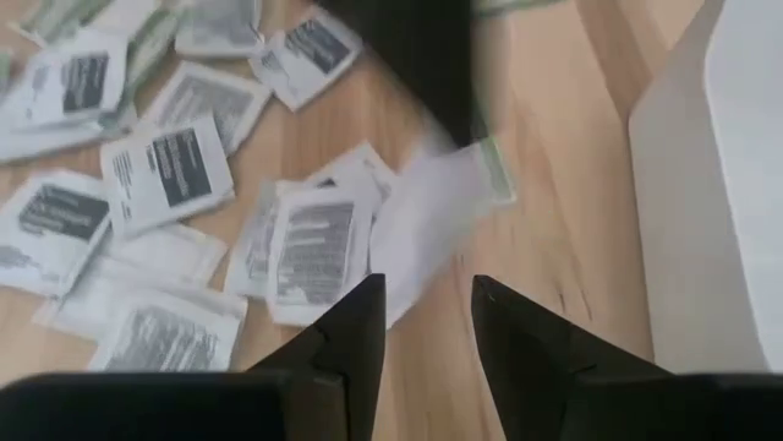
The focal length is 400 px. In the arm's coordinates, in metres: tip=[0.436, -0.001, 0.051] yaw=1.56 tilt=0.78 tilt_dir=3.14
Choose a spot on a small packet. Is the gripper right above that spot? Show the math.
Small packet: pixel (164, 165)
Going straight down, the gripper lands at: (427, 324)
Error right in the picture ≈ -0.123 m
Error up in the picture ≈ 0.071 m
Picture right, in the arm's axes = (cos(yaw), sin(yaw)) = (cos(1.56), sin(1.56)) = (0.011, 1.000)
Picture up, in the arm's axes = (-sin(yaw), cos(yaw)) = (-1.000, 0.011)
Move = error right × picture right + error up × picture up = -0.123 × (0.011, 1.000) + 0.071 × (-1.000, 0.011) = (-0.072, -0.122) m
New position = tip + move = (0.436, -0.001) + (-0.072, -0.122) = (0.364, -0.123) m
Length of the move = √((-0.072)² + (-0.122)²) = 0.142 m
Lined up (within 0.02 m)? 0.142 ≥ 0.02, so no
